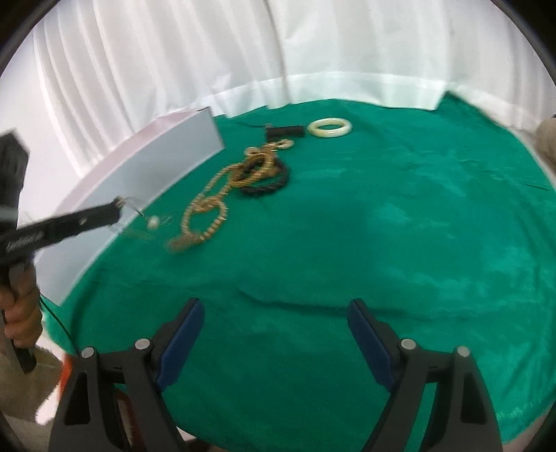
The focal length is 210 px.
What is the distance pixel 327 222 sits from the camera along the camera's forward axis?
7.38 inches

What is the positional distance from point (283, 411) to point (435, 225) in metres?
0.190

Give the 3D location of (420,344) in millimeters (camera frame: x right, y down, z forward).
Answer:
(93, 67, 101)

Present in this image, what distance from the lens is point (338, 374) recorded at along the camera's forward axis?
10.6 cm

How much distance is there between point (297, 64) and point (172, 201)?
1.421 feet

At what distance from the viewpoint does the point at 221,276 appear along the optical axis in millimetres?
177

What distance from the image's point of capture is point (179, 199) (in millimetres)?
289

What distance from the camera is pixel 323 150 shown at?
27.8 cm

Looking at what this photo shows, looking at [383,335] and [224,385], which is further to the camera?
[224,385]

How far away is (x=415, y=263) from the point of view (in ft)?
0.450

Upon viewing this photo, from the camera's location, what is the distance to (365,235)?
16.7 cm

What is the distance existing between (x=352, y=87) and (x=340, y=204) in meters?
0.406

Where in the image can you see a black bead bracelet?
(267, 185)

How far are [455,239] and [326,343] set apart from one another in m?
0.142

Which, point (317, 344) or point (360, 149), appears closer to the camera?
point (317, 344)

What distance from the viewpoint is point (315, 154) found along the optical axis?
0.274 m

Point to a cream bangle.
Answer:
(330, 128)

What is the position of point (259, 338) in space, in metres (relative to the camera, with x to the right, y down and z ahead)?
(-0.011, 0.067, 0.134)
